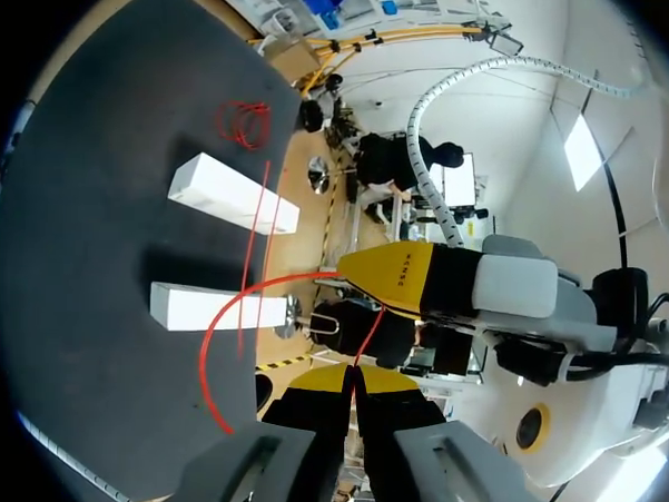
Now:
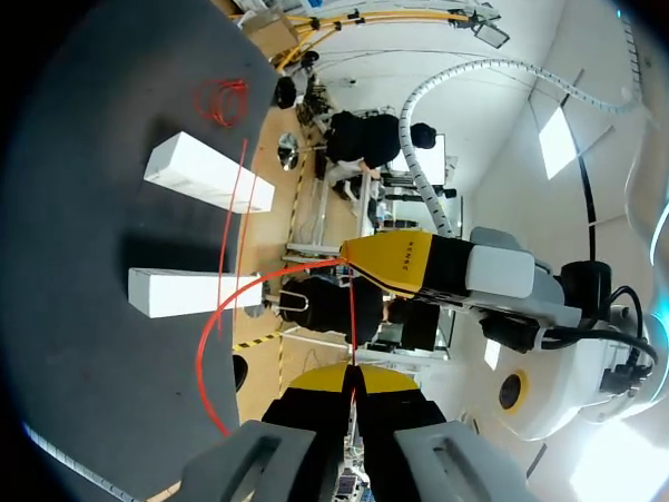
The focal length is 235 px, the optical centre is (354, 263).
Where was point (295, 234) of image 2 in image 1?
[328, 257]
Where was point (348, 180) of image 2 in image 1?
[380, 203]
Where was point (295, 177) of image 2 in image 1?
[327, 201]
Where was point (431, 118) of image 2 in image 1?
[457, 136]
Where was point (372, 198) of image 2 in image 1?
[403, 221]
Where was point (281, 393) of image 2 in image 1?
hidden
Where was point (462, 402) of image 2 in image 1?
[493, 428]
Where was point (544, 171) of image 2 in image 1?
[573, 184]
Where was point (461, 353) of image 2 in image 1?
[494, 377]
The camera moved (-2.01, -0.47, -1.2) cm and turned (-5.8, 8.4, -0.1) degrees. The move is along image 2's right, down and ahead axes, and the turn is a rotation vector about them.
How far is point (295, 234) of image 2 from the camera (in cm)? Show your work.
Match in image 1: (328, 257)
Lens distortion: small
Corrected for the turn = (328, 257) rotated by (5.8, -8.4, 0.1) degrees = (292, 232)
Disparity in x = 292 − 295 = -3 px, too small to triangulate
Estimated depth ≈ 234.9 cm
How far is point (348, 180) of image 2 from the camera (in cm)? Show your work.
Match in image 1: (380, 203)
Lens distortion: small
Corrected for the turn = (380, 203) rotated by (5.8, -8.4, 0.1) degrees = (346, 177)
Disparity in y = 177 − 180 = -3 px, too small to triangulate
Estimated depth ≈ 310.8 cm
